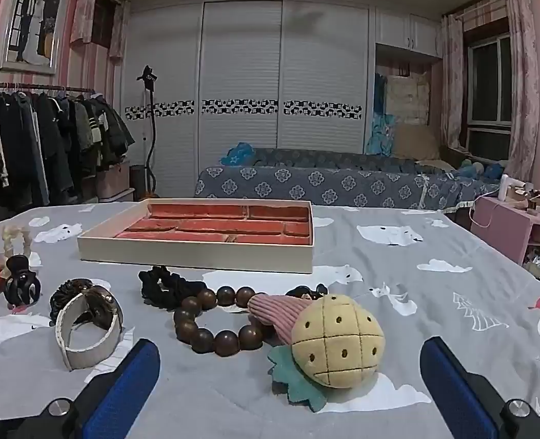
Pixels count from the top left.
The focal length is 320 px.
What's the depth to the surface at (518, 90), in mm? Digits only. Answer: 1765
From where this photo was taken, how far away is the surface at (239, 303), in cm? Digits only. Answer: 29.5
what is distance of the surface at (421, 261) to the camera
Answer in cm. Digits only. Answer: 39.3
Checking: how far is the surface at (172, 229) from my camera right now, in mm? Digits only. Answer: 528
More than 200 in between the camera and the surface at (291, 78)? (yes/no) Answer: no
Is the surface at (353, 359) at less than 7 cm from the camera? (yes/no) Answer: no
